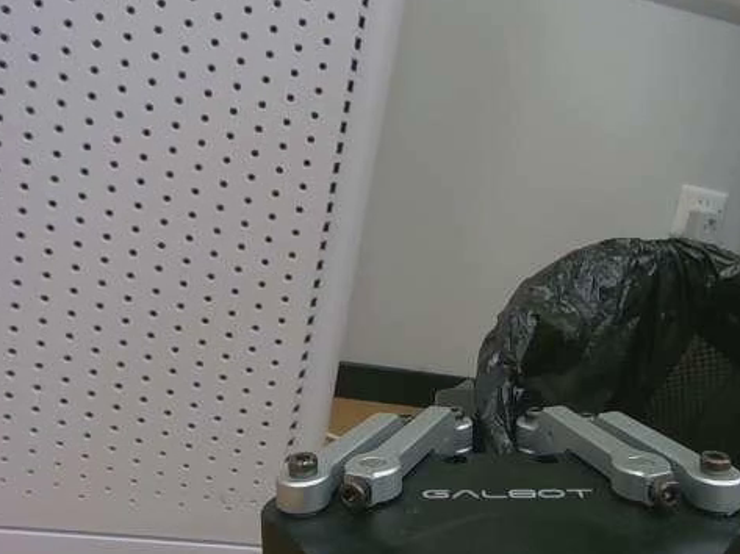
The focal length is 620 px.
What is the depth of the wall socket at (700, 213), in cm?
97.6
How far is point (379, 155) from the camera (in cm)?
90.0
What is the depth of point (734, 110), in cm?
97.3
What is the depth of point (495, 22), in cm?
88.5
